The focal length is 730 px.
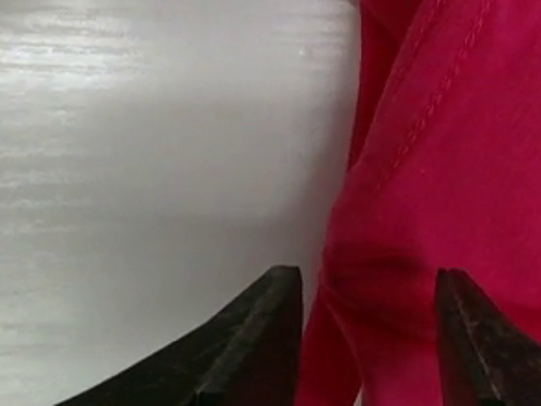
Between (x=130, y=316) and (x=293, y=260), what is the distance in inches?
1.50

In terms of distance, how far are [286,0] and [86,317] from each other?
82 mm

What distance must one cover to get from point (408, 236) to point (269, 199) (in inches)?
1.29

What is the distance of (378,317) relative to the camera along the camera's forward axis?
0.17 m

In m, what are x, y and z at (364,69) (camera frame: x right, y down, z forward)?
(0.021, -0.029, 0.158)

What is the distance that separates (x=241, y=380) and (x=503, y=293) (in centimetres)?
9.7

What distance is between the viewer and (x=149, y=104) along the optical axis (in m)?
0.16

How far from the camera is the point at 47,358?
170 mm

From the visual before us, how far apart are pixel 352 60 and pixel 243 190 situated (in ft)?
0.12

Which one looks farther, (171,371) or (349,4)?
(349,4)

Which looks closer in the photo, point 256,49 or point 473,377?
point 473,377

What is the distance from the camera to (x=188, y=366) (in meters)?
0.10

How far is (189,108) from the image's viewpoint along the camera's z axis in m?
0.16

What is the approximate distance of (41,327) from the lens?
0.17 metres

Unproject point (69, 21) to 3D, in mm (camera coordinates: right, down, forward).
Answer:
(-39, -36, 153)

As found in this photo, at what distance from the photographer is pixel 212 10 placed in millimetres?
154

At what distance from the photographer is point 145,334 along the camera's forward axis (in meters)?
0.17

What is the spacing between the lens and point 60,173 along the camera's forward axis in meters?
0.16

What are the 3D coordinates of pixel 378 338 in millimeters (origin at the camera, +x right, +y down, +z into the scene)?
(25, 32, 167)

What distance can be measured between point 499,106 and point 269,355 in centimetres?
8.1

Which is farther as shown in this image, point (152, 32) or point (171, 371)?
point (152, 32)
